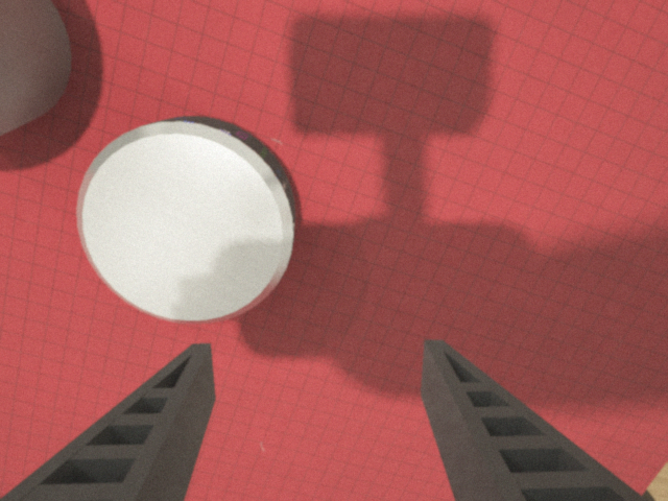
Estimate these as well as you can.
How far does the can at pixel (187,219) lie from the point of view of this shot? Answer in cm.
Along the camera's viewing axis, the can at pixel (187,219) is 17.8 centimetres out.

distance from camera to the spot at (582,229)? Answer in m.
The spot at (582,229) appears at a camera distance of 0.225 metres.

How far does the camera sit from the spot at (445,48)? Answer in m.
From the viewpoint of this photo, the spot at (445,48) is 0.193 metres away.

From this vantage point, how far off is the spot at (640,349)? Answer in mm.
The distance between the lens and the spot at (640,349) is 251 millimetres.

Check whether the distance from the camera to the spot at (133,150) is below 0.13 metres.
No

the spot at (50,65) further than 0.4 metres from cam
No

